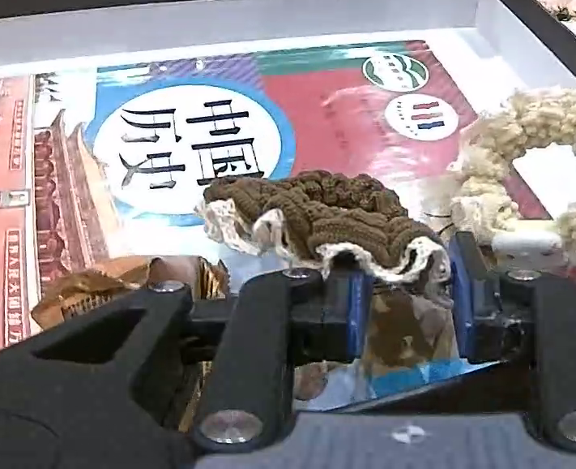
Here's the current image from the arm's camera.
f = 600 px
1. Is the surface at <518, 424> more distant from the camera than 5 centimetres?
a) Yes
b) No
a
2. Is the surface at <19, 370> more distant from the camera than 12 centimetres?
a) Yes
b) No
b
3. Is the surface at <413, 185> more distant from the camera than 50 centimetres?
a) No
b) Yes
a
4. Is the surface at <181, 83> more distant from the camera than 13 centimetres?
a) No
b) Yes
b
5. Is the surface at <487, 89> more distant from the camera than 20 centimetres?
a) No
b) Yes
b
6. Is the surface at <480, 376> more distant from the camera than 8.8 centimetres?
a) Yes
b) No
a
